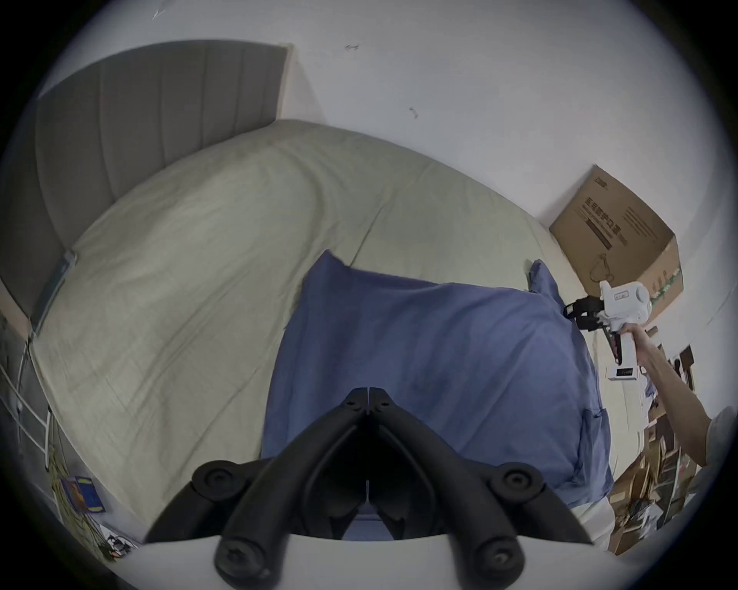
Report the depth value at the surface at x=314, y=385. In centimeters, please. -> Around 16.6 centimeters.
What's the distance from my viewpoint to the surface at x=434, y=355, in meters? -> Around 0.212 meters.
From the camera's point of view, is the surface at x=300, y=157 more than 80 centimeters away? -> No.
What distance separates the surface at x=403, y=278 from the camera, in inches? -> Around 10.6 inches.
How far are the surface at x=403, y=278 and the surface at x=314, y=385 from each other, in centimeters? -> Around 16.6 centimeters.
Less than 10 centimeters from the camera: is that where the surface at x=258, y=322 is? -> No.
